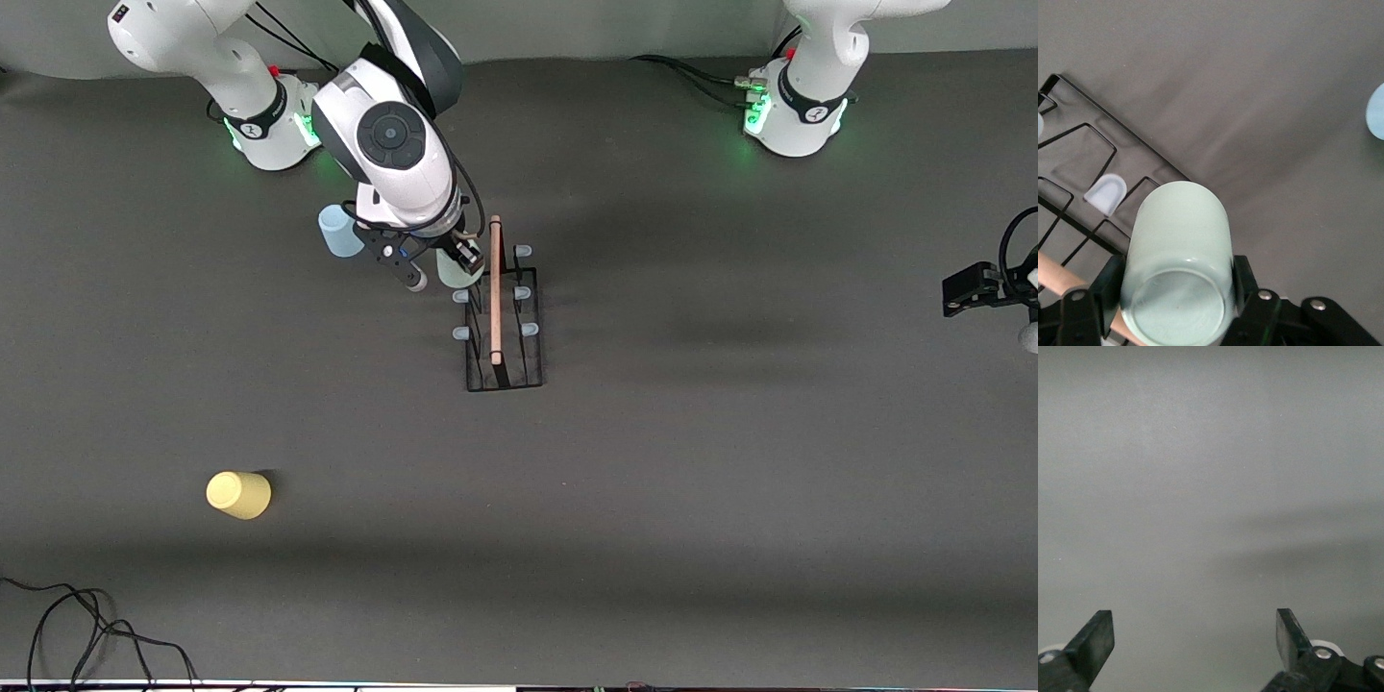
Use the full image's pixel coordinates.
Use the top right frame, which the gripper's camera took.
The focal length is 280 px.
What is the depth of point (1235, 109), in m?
0.317
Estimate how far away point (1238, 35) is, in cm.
29.7
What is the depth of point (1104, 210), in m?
0.173
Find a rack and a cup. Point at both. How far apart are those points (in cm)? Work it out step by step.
Rack: at (1067, 169), depth ≈ 31.5 cm
Cup: at (1175, 252), depth ≈ 12.2 cm
Gap in the image plane ≈ 13.9 cm
Depth gap = 31.5 - 12.2 = 19.3 cm
Straight-line distance = √(gap in the image plane² + depth gap²) = √(13.9² + 19.3²) = 23.8 cm
